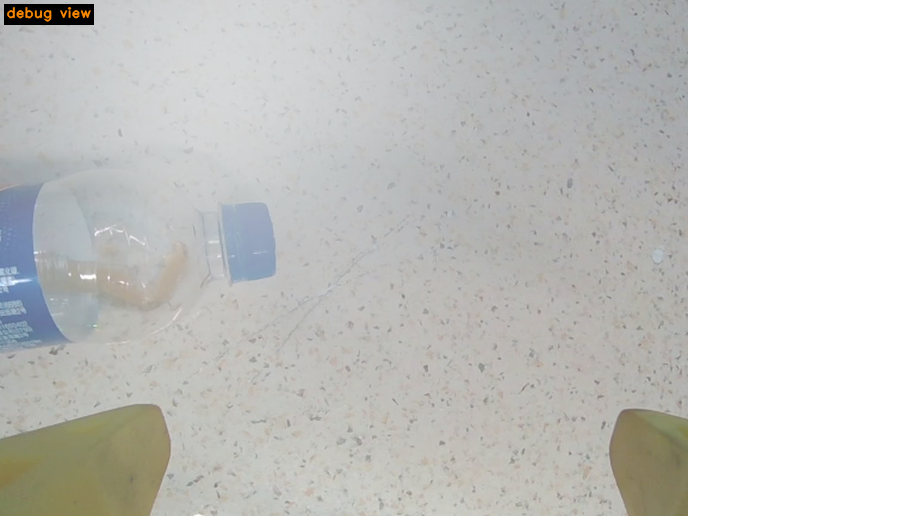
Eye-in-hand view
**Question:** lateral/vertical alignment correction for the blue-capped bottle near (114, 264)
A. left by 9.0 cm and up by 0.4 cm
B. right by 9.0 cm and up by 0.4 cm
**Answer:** A

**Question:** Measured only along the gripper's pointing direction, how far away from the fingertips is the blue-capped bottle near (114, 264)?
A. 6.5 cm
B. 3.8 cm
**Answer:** A

